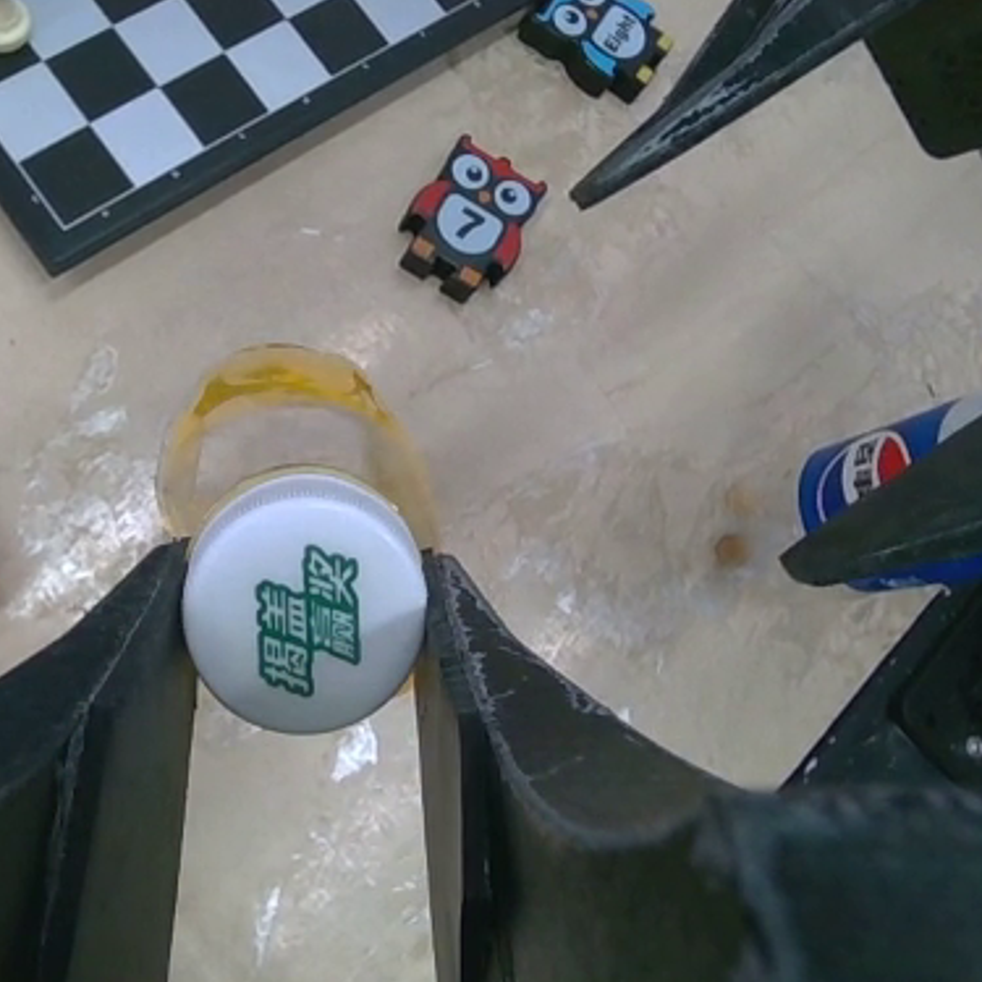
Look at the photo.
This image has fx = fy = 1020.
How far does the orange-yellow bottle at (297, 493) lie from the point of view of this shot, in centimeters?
12 centimeters

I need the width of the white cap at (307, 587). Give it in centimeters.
3 centimeters

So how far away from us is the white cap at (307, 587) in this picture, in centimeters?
12 centimeters

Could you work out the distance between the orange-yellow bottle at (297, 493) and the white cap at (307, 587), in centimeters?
1 centimeter

